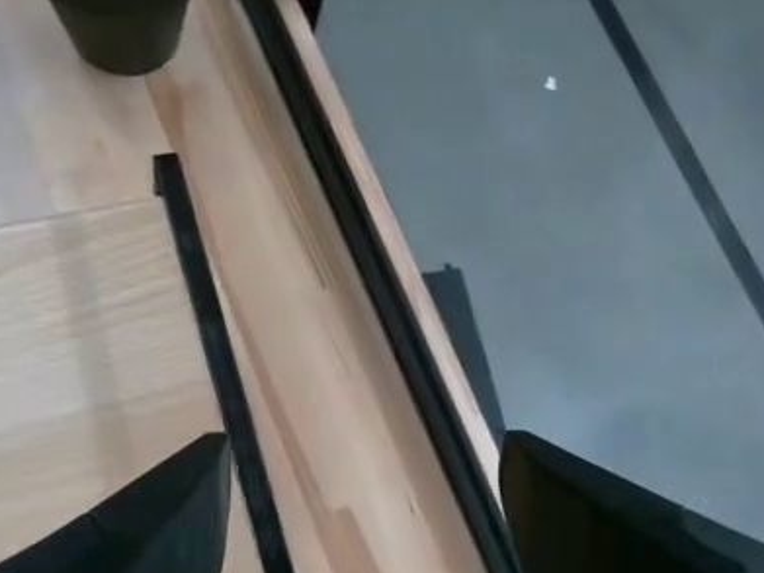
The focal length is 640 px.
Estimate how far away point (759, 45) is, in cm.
188.7
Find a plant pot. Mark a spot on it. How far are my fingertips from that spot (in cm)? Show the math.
Where the fingertips would meet: pixel (374, 456), depth ≈ 10.9 cm
Plant pot: pixel (126, 28), depth ≈ 40.8 cm
Forward = object depth − fingertip depth = 40.8 − 10.9 = 29.9 cm
Right of the fingertips ≈ -13.2 cm
Down from the fingertips ≈ -22.6 cm
Straight-line distance = √(forward² + right² + down²) = √(29.9² + (-13.2)² + (-22.6)²) = 39.7 cm
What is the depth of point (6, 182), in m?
0.43
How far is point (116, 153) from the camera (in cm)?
45.1
